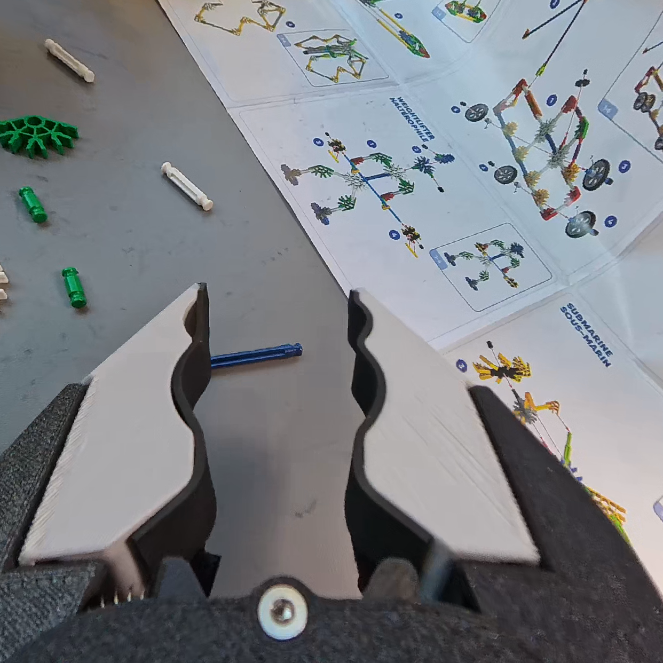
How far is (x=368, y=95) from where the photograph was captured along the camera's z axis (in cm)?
31.0

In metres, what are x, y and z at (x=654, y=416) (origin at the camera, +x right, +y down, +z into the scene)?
(0.170, 0.046, 0.254)

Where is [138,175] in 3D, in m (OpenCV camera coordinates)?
(-0.102, -0.081, 0.213)

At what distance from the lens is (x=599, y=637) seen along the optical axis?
57 millimetres

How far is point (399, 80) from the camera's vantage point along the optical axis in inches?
13.06

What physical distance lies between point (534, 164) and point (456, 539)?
1.017ft

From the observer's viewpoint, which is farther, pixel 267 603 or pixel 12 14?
pixel 12 14

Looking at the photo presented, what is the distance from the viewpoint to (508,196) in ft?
1.01

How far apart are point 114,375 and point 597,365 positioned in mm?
259

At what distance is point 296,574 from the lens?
0.15 metres

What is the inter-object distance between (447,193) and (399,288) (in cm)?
9.1

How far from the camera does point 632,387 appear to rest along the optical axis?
0.26m

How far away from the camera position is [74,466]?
6.9cm

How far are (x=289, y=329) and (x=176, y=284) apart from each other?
0.186ft

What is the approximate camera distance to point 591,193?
0.961ft

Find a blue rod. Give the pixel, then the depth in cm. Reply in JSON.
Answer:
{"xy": [258, 356], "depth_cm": 18.5}
